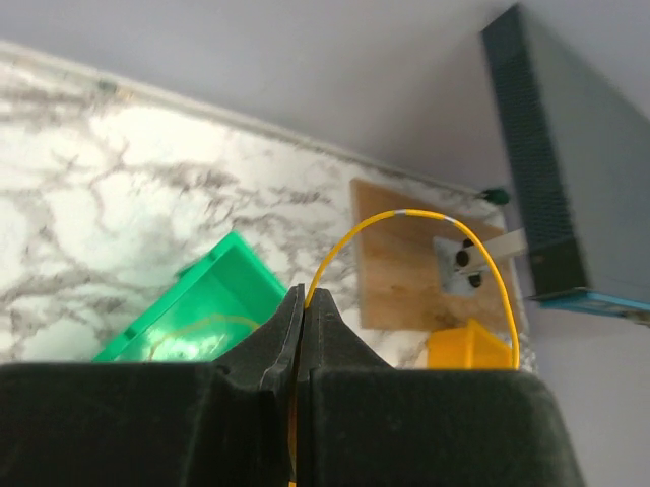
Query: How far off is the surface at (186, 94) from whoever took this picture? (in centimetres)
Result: Maybe 45.8 centimetres.
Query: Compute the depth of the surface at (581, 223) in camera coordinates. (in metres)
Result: About 0.305 metres from the camera.
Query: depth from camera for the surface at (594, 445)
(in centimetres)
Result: Somewhere near 76.2 centimetres.
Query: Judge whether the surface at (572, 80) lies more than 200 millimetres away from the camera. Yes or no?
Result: yes
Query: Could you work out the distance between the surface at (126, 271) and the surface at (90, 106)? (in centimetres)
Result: Roughly 17.0 centimetres.
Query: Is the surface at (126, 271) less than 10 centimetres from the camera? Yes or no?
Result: no
